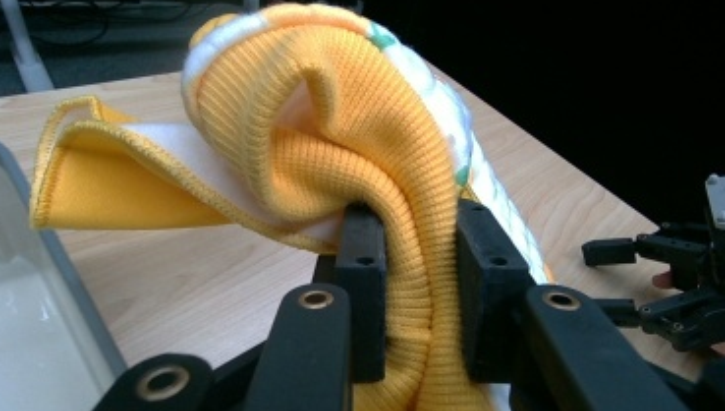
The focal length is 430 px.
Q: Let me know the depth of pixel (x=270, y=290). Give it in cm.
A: Roughly 28.5 cm
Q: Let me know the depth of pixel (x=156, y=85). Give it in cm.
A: Roughly 40.9 cm
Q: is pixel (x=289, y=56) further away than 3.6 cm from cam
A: Yes
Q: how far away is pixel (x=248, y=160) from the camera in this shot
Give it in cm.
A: Roughly 8.4 cm
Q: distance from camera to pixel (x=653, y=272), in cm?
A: Roughly 38.5 cm
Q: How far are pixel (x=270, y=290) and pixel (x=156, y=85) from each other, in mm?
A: Roughly 252 mm
